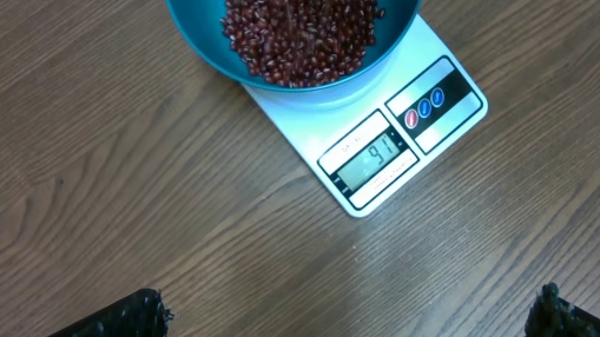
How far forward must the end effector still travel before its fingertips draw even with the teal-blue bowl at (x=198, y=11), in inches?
8.6 in

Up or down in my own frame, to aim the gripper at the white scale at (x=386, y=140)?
Down

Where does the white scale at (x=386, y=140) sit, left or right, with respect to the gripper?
Right

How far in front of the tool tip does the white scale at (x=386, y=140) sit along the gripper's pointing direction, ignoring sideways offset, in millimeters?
227 mm

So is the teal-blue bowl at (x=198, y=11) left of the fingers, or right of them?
Left

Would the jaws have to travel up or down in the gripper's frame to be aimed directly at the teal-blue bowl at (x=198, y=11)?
Up

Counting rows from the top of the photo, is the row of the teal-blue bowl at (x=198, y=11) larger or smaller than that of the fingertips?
Smaller

